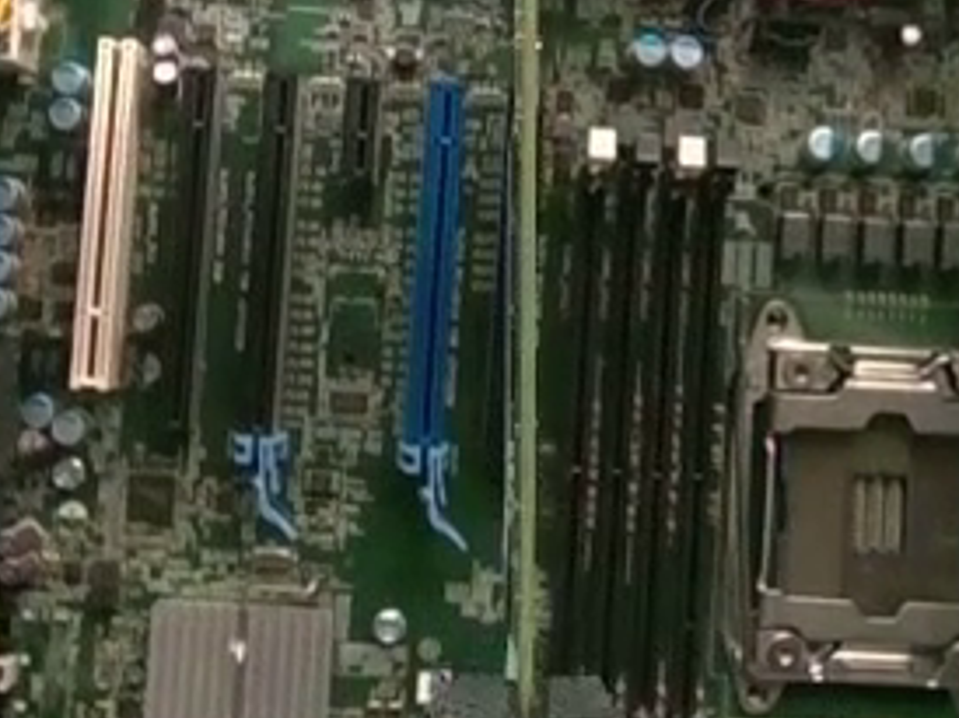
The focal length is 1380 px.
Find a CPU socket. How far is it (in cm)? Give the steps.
Location: (873, 450)
Edge pixels: (878, 348), (878, 684)
Size in pixels = 684 − 348 = 336 px
Real size ≈ 8.4 cm
Distance from the camera = focal length × real size ÷ size in pixels = 1380 × 8.4 ÷ 336 = 34.5 cm
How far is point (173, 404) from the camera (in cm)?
34.3
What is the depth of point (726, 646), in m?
0.345
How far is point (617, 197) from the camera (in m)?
0.349
